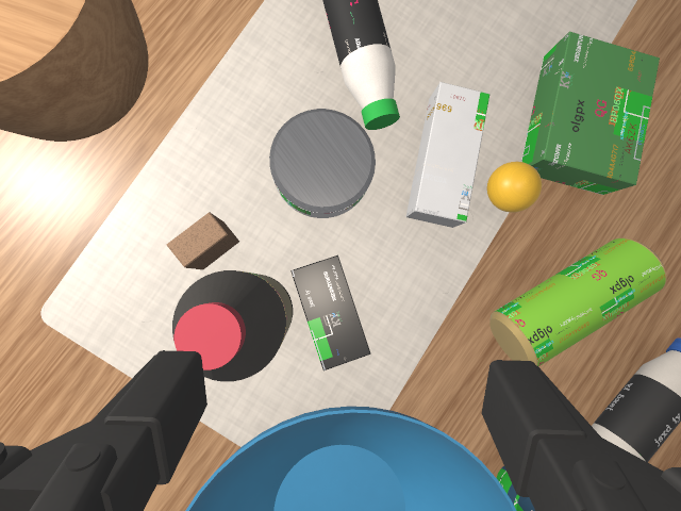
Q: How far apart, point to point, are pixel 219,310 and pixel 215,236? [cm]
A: 11.6
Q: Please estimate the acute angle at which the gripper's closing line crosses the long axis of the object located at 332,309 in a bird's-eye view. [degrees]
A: 70
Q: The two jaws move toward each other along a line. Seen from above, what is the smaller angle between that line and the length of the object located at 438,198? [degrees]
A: 80
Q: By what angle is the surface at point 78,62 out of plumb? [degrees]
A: 2
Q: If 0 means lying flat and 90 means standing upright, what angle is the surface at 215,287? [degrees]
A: 58
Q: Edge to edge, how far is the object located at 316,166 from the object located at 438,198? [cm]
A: 3.8
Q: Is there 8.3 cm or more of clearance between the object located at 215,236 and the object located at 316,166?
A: no
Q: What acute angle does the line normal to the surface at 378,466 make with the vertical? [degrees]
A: 0
